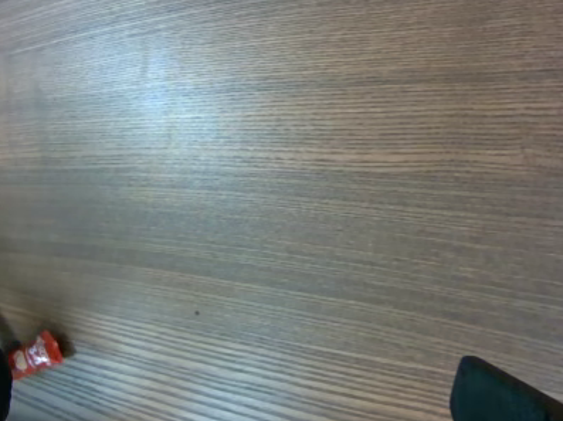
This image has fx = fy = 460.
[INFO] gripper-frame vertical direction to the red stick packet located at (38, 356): down
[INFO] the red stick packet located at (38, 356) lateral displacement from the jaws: 176 millimetres to the left
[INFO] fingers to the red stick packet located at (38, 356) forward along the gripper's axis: 249 millimetres
